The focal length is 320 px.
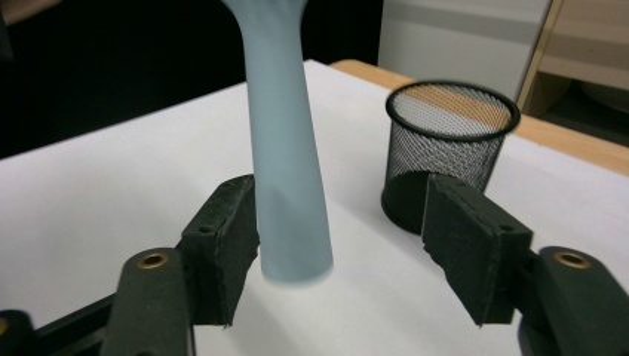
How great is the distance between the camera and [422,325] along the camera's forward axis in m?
0.204

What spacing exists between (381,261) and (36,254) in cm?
28.8

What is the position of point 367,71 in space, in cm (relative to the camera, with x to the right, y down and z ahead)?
(10.0, -19.9, 60.5)

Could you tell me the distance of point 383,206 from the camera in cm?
28.7

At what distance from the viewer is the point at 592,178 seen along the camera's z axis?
300 millimetres

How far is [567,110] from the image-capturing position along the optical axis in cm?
155.9

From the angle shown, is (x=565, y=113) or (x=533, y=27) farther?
(x=565, y=113)

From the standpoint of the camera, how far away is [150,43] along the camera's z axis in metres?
0.855

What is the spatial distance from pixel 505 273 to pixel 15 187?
18.13 inches

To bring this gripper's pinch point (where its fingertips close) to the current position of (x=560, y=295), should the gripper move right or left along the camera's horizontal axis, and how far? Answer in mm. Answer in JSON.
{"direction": "right", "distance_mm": 32}

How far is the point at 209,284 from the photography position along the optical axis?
71 millimetres

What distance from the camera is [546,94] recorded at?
144.3 cm

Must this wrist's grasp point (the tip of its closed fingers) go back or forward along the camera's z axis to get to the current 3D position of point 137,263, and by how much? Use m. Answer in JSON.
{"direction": "back", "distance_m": 0.046}

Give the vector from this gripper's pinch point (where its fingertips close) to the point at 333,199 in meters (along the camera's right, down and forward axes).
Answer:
(0.009, 0.014, 0.189)

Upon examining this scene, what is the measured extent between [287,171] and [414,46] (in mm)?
1631

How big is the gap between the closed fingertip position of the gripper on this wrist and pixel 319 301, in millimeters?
135

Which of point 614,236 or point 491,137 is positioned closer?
point 491,137

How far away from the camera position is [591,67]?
3.633 feet

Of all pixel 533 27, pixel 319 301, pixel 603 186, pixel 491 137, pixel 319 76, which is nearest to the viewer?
pixel 491 137

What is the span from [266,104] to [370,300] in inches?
6.19

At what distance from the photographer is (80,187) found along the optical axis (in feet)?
1.120

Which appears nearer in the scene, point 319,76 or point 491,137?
point 491,137

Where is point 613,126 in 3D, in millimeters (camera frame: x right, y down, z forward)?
(1329, -227, 1422)

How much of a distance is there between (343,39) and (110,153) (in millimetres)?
1154

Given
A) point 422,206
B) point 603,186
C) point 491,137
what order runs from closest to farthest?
1. point 491,137
2. point 422,206
3. point 603,186

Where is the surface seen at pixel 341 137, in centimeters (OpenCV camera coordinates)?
(3.4, -4.9, 38.6)

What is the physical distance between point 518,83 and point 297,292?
4.613ft
